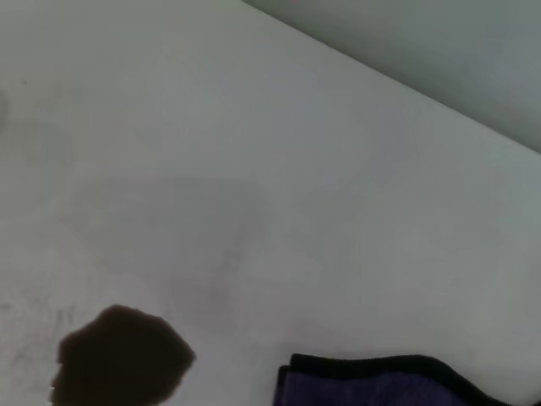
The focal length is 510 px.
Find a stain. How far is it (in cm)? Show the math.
Position in the image: (122, 357)
Edge pixels: (57, 355), (194, 355)
Size in the image = 194 - 57 = 137 px
Physical size: about 7.9 cm
Depth = focal length * physical size / size in the image = 510 * 7.9 / 137 = 29.4 cm
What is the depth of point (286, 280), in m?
0.345
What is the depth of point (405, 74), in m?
0.472
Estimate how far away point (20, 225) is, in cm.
33.2
